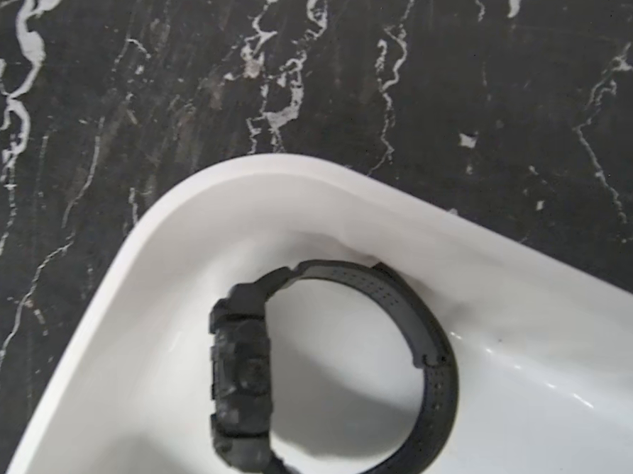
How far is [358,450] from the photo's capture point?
192mm

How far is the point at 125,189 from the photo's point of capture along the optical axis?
20.9 cm

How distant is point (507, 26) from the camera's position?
22.7 centimetres

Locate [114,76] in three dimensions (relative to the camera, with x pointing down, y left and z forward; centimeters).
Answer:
(-7.5, 10.0, 22.0)

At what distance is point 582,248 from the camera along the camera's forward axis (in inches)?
8.28

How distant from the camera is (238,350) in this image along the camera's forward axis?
141 mm

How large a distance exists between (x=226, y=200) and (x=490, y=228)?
0.12 metres

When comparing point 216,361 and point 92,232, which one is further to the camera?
point 92,232

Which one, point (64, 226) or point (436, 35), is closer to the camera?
point (64, 226)

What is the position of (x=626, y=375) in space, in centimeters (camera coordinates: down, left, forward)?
(4.2, -9.6, 18.7)

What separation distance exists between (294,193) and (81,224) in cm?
12.0

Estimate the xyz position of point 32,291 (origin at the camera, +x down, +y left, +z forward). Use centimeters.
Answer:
(2.4, 13.2, 19.8)

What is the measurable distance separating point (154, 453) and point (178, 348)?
0.133ft

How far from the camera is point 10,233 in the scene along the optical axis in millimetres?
203

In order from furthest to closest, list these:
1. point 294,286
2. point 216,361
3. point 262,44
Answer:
1. point 262,44
2. point 294,286
3. point 216,361

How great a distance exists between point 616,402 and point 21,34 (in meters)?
0.30

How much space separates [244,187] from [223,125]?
3.44 inches

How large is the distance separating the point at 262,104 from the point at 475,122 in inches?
3.45

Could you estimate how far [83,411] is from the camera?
13.9 cm

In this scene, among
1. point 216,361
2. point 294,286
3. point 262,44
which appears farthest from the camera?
point 262,44

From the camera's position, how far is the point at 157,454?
0.601 feet

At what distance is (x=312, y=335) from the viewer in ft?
0.66
